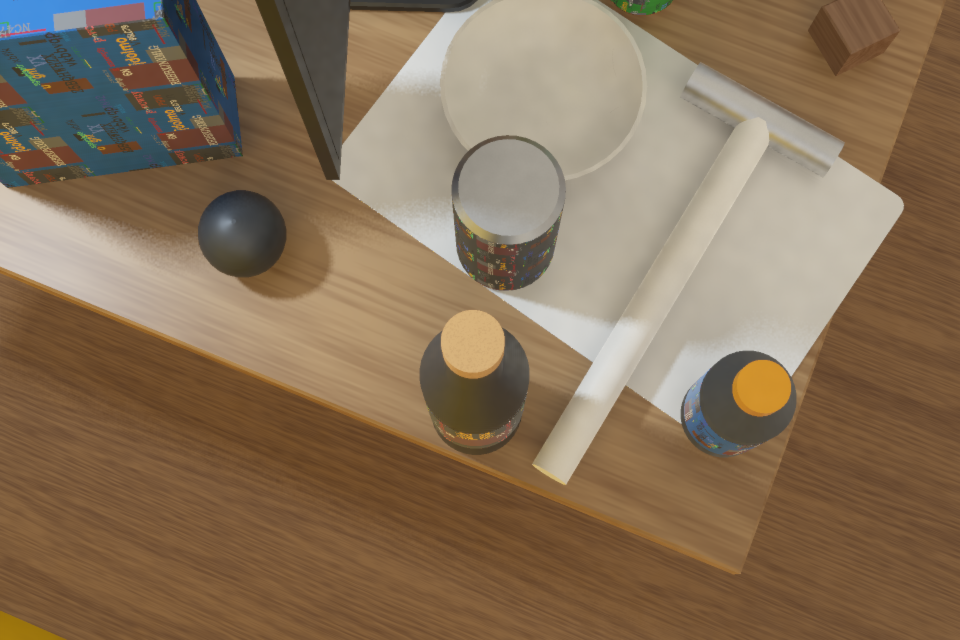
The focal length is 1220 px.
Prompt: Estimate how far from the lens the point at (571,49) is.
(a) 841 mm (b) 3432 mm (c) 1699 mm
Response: (a)

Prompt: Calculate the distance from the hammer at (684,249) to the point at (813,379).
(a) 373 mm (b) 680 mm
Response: (b)

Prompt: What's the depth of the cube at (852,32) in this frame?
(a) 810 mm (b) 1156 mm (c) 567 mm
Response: (a)

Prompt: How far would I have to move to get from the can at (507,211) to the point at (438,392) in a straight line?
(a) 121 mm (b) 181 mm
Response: (a)

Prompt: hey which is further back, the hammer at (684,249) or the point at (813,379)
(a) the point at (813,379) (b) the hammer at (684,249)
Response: (a)

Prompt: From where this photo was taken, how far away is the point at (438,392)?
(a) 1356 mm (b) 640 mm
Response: (b)

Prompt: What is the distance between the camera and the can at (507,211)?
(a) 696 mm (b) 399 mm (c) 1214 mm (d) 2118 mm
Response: (a)

